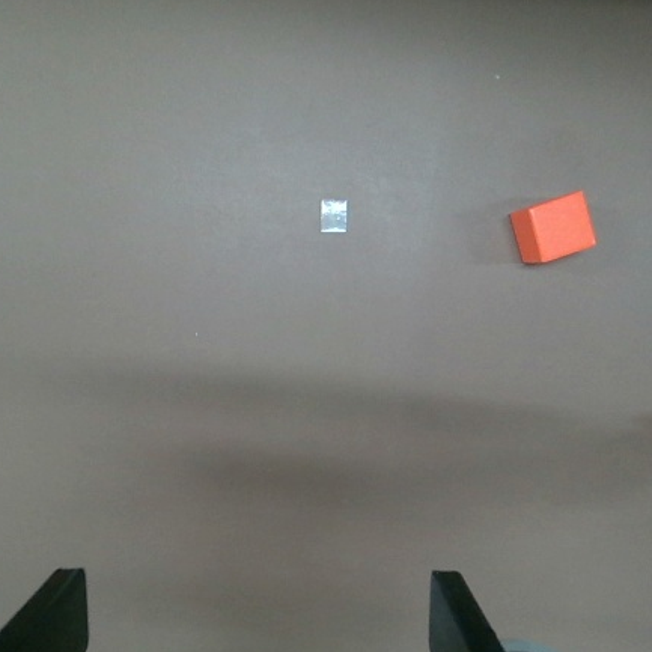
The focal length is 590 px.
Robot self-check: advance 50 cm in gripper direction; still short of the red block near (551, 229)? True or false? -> false
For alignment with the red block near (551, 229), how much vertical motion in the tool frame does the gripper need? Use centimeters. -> Go 14.8 cm up.
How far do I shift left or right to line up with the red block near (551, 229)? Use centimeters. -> Approximately 23.1 cm right.
